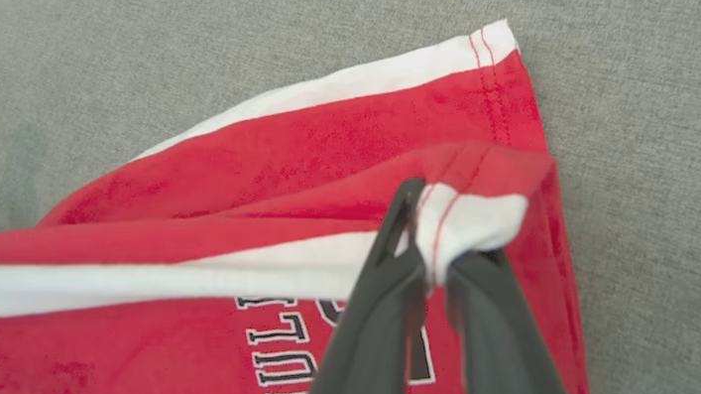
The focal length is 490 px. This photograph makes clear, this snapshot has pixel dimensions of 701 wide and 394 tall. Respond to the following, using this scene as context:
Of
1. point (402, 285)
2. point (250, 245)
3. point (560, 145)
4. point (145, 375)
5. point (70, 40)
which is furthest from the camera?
point (70, 40)

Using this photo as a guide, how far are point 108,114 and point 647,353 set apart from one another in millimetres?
283

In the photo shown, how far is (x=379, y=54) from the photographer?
0.211 m

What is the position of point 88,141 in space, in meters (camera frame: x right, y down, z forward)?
(-0.145, -0.032, 0.292)

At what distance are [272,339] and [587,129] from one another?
0.419 ft

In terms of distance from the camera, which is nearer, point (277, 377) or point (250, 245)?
point (250, 245)

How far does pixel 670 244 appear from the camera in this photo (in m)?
0.144

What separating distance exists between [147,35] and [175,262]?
0.188 meters

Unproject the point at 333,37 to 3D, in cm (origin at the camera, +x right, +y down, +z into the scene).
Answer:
(-0.7, -7.4, 22.5)

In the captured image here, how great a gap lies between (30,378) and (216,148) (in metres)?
0.110

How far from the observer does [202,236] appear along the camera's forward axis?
0.501 ft

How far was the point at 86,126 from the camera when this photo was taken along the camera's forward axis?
0.968 feet

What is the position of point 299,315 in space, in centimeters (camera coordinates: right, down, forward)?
(-1.5, 3.6, 15.8)

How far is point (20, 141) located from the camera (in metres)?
0.327

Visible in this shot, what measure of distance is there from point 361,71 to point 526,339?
0.499 ft

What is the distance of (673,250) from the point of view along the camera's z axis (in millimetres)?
144

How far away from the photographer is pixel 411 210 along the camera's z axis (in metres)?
0.093

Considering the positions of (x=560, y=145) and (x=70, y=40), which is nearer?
(x=560, y=145)

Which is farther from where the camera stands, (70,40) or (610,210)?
(70,40)

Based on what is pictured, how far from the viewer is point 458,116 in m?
0.177

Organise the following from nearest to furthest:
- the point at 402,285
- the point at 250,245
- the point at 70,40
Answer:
the point at 402,285 < the point at 250,245 < the point at 70,40

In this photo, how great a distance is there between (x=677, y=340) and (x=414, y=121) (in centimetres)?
11.3

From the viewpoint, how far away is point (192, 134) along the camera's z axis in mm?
230
